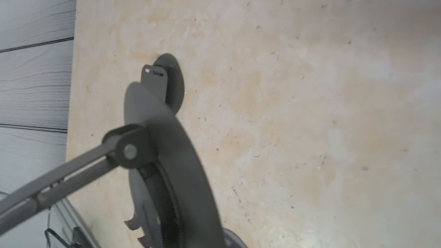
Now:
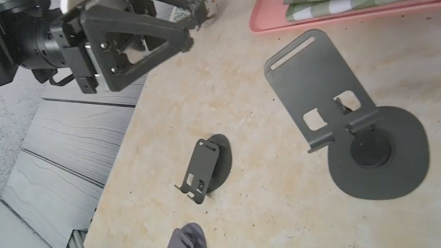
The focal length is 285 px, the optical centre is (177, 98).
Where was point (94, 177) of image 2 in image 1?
[53, 125]
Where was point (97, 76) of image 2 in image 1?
moved
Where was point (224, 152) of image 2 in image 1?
[174, 75]
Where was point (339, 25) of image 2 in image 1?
out of view
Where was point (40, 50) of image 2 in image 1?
moved
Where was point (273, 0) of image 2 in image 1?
out of view
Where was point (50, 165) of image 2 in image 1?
out of view
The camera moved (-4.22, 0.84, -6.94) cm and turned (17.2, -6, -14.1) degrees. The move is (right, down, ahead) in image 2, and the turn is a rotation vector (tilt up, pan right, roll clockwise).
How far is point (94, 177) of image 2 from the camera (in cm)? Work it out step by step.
In image 1: (53, 125)
Lens distortion: small, but non-square pixels can throw off triangulation
Estimated depth ≈ 79.0 cm
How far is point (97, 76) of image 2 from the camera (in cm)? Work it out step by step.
In image 1: it moved, so can't triangulate
Estimated depth ≈ 22.9 cm
